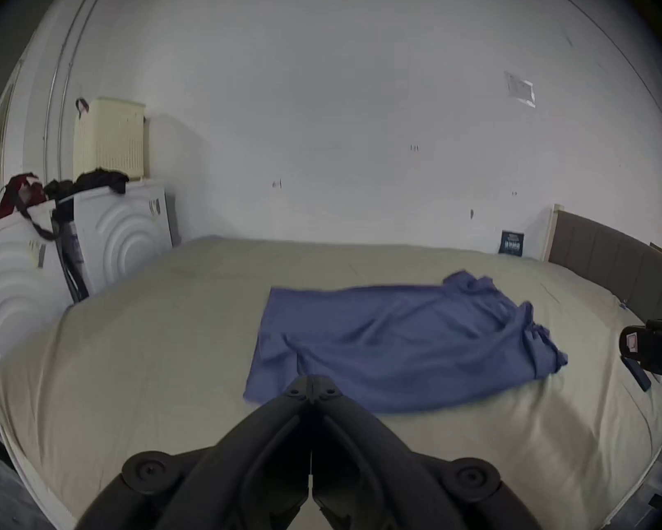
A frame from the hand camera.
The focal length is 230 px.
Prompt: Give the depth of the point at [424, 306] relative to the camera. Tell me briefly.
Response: The distance between the lens and the point at [424, 306] is 49.2cm.

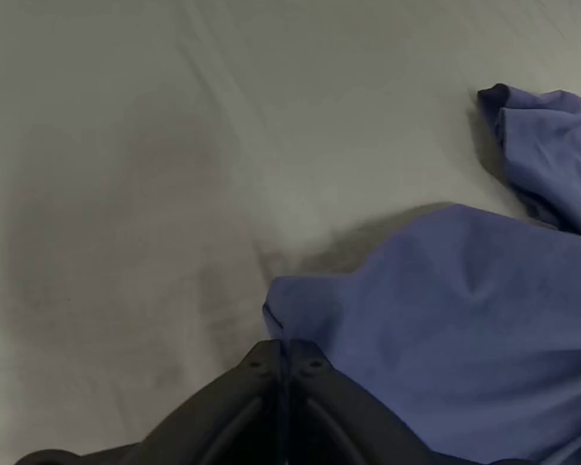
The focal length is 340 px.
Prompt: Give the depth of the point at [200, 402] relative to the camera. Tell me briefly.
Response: The distance between the lens and the point at [200, 402] is 7.7cm.

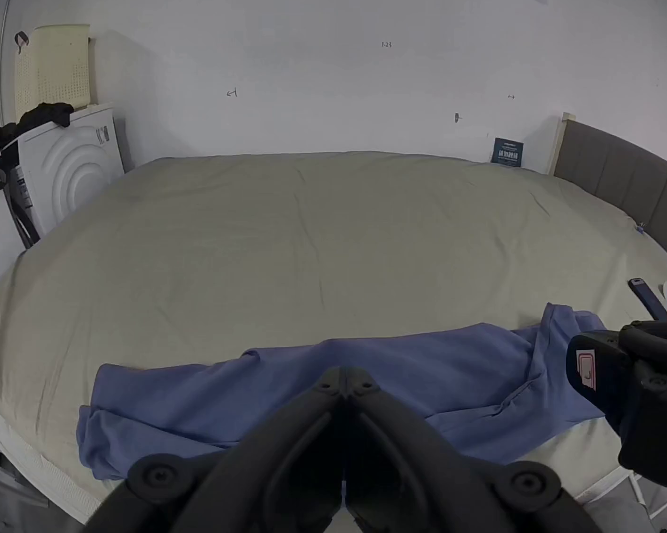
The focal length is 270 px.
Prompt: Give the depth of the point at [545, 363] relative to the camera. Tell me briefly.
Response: The distance between the lens and the point at [545, 363] is 21.6cm.

